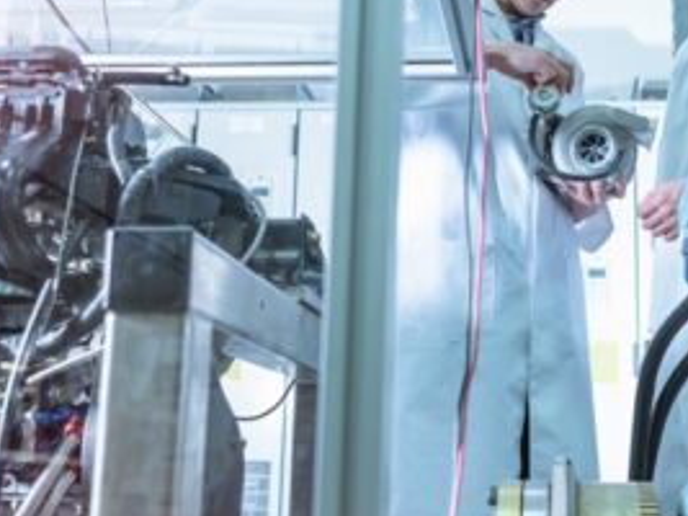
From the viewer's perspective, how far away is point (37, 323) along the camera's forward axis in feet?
4.04

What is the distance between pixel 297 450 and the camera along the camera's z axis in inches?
41.0

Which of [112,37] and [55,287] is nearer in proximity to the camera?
[55,287]

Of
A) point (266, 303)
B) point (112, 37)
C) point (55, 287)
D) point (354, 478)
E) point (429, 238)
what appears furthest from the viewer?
point (112, 37)

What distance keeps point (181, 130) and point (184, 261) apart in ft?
3.43

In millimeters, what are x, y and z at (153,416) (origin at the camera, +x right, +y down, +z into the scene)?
(-117, 99, 658)

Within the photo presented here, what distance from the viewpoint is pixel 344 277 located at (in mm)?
633

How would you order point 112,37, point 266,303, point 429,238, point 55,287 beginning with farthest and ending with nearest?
1. point 112,37
2. point 429,238
3. point 55,287
4. point 266,303

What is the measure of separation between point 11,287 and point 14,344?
0.09 metres

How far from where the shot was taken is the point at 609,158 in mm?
1174

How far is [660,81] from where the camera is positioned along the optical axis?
2.92 m

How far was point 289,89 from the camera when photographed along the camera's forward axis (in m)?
1.77

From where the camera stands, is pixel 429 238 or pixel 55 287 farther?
pixel 429 238

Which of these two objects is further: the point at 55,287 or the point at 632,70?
the point at 632,70

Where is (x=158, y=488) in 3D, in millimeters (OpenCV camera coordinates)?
(-113, 143, 656)

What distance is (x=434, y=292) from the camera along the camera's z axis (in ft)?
5.74

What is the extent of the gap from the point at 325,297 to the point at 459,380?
1.20m

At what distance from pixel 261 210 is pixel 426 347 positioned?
60 cm

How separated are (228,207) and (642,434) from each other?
22.5 inches

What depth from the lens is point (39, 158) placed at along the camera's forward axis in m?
1.25

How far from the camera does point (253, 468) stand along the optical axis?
1.12 meters

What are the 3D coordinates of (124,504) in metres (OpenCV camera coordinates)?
(-0.13, 0.15, 0.65)

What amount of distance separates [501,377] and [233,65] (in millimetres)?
728
